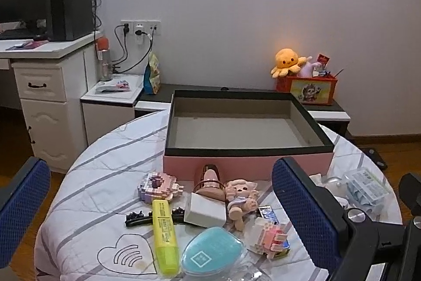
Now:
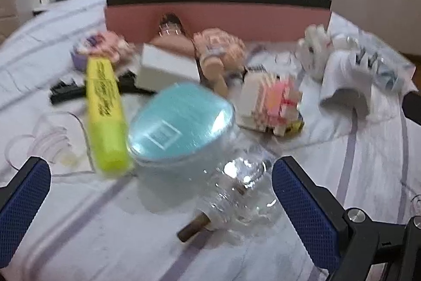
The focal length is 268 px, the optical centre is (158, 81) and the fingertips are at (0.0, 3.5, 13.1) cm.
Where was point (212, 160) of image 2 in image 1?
[227, 272]
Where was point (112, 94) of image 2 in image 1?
[170, 228]
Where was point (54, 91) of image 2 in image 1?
[128, 219]
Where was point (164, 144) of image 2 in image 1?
[201, 264]
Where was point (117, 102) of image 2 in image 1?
[173, 234]
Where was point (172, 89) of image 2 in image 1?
[209, 231]
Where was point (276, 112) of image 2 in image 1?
[268, 247]
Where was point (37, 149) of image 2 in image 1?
[119, 257]
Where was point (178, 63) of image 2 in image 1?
[214, 207]
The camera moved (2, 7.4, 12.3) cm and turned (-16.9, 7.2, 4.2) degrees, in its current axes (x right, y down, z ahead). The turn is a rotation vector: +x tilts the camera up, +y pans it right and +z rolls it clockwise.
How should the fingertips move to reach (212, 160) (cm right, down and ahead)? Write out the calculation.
In image 1: (227, 272)
Lens distortion: too large to triangulate
Estimated depth ≈ 16.4 cm
Right of the camera ≈ 3.5 cm
Down from the camera ≈ 5.1 cm
Offset = (right, down, depth) - fingertips = (3.5, 5.1, 16.4) - (0.0, 3.5, 13.1) = (3.5, 1.6, 3.3) cm
Is that point where the fingertips would close? no
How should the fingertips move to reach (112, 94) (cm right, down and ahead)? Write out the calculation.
In image 1: (170, 228)
Lens distortion: too large to triangulate
Estimated depth ≈ 19.9 cm
Right of the camera = (x - centre x) · depth / focal length = (112 - 158) · 19.9 / 268 = -3.4 cm
Down from the camera = (y - centre y) · depth / focal length = (94 - 81) · 19.9 / 268 = 1.0 cm
Offset = (right, down, depth) - fingertips = (-3.4, 1.0, 19.9) - (0.0, 3.5, 13.1) = (-3.4, -2.5, 6.8) cm
Is that point where the fingertips would close? no
